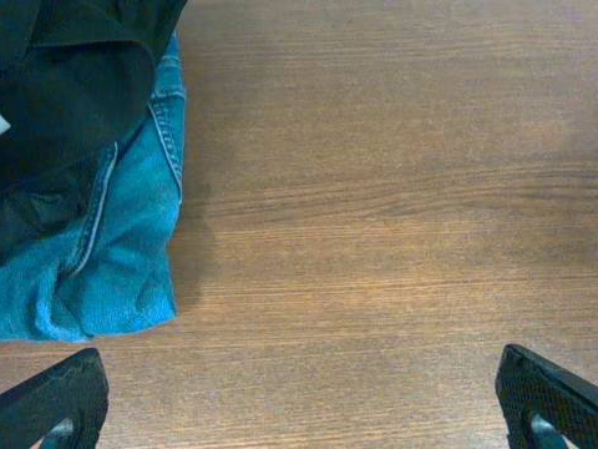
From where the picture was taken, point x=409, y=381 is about 29 centimeters away.
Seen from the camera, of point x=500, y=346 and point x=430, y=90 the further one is point x=430, y=90.
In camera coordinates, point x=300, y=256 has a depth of 33 centimeters.
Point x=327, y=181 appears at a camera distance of 36 centimeters.
